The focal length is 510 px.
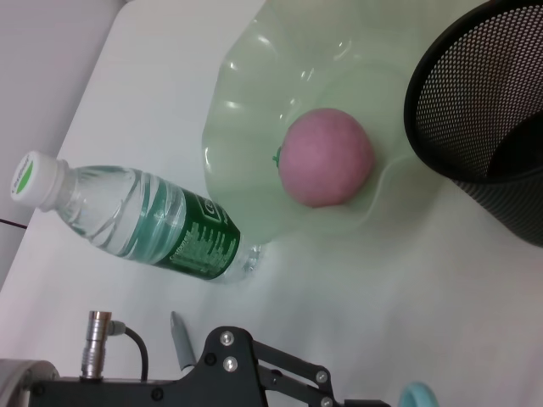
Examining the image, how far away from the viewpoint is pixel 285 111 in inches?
16.54

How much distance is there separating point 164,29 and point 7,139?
270 millimetres

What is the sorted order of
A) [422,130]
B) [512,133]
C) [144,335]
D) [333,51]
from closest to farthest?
[422,130] → [512,133] → [333,51] → [144,335]

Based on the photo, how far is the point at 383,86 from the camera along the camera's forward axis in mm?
373

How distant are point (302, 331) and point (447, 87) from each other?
0.626 ft

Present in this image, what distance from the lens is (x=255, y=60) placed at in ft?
1.356

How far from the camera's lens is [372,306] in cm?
32.4

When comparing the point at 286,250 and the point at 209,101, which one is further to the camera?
the point at 209,101

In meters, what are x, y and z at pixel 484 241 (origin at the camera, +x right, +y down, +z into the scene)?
(0.116, 0.021, 0.290)

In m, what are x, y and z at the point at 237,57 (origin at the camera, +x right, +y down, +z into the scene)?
(-0.032, -0.118, 0.413)

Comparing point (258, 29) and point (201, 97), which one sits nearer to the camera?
point (258, 29)

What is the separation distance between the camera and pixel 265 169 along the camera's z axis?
1.316 feet

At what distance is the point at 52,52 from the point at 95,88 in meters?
0.075

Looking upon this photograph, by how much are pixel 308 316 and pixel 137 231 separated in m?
0.129

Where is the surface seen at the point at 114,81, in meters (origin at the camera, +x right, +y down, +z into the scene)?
(-0.216, -0.163, 0.686)

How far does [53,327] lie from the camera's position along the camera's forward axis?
58.1 cm

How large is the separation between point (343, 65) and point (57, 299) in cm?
42.2

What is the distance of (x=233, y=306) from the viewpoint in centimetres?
40.5

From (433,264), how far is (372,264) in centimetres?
4.1

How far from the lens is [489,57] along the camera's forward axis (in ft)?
0.786

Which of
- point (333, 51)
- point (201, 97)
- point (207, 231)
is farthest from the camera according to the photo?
point (201, 97)

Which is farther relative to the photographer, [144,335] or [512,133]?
[144,335]

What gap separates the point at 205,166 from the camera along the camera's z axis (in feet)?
1.300
